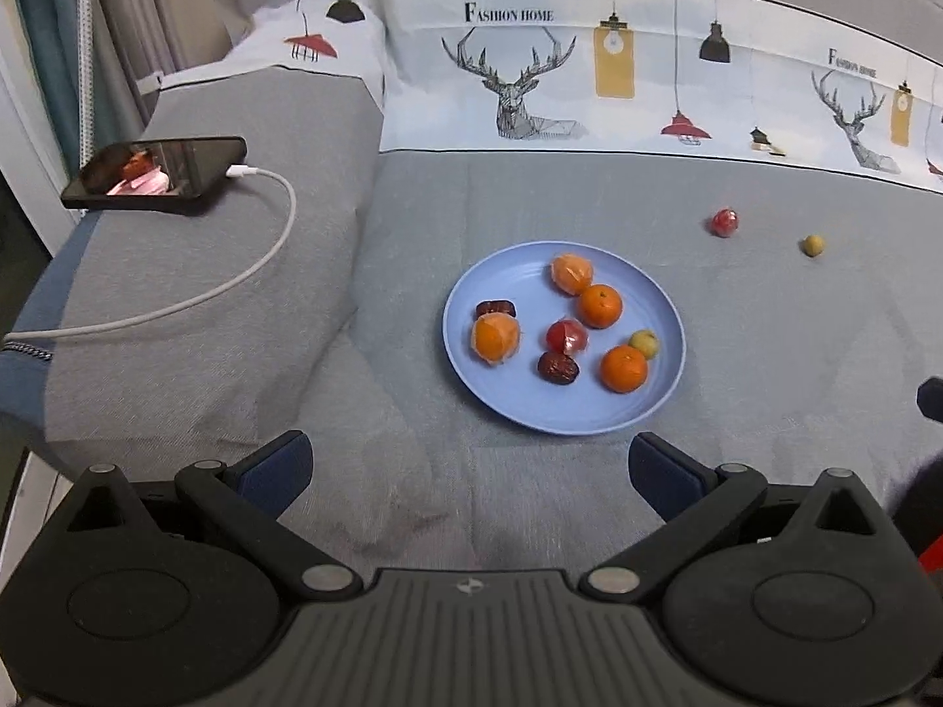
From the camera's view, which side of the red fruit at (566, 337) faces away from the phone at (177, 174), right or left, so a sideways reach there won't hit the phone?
right
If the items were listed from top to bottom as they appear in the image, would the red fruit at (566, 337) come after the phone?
yes
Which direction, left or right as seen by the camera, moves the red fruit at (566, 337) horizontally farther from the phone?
right
